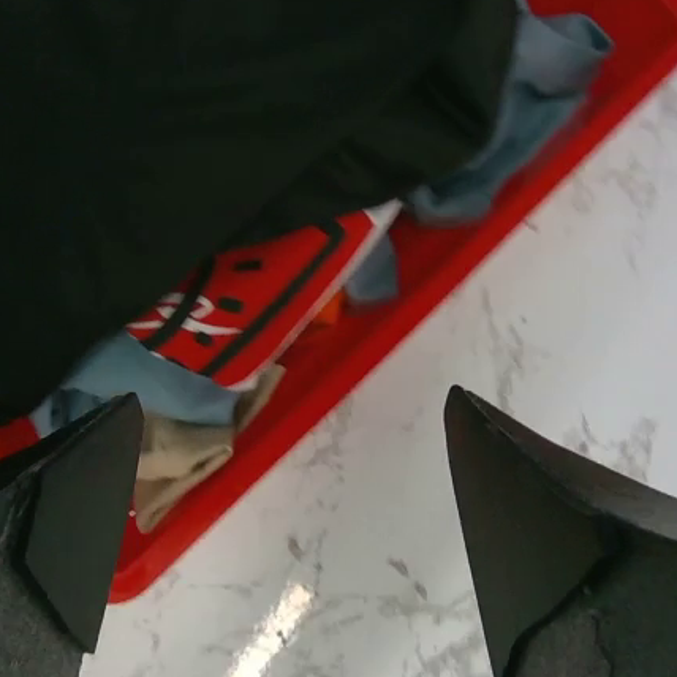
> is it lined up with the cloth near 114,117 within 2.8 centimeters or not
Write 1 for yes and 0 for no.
0
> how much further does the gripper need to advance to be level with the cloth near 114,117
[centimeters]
About 11.3 centimeters.
